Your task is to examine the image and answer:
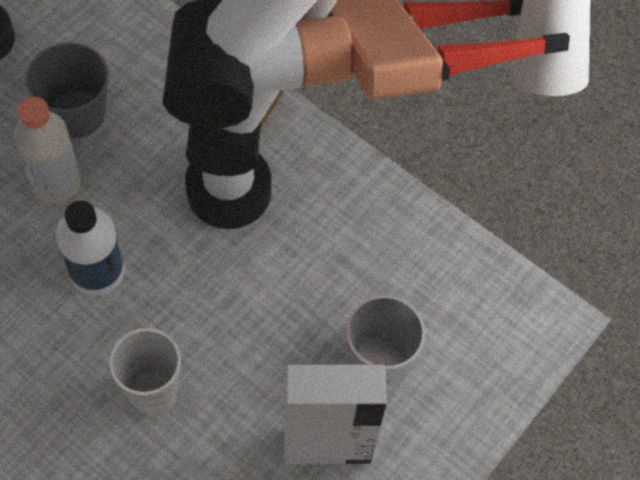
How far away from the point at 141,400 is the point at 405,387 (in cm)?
27.5

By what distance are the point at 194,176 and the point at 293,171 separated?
0.117 meters

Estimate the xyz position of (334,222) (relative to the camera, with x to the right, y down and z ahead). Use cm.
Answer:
(1.6, -1.9, 135.5)

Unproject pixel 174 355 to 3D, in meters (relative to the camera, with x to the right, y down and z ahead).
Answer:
(-0.142, 0.113, 1.200)

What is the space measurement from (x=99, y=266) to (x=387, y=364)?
0.313m

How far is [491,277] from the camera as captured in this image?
1.332 m

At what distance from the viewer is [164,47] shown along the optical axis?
4.754ft

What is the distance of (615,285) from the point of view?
2.321m

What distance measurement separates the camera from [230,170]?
48.86 inches

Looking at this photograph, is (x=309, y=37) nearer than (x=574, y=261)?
Yes

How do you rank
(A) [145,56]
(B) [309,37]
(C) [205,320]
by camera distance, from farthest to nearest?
1. (A) [145,56]
2. (C) [205,320]
3. (B) [309,37]

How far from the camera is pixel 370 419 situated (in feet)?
3.626

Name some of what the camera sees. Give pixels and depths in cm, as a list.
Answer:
- box (333, 412): 108.6 cm

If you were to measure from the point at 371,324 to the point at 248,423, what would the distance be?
0.161 meters

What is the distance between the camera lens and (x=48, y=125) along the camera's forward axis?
4.085ft

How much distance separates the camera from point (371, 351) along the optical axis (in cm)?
128.5

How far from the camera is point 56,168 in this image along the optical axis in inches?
50.80

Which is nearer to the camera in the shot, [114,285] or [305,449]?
[305,449]
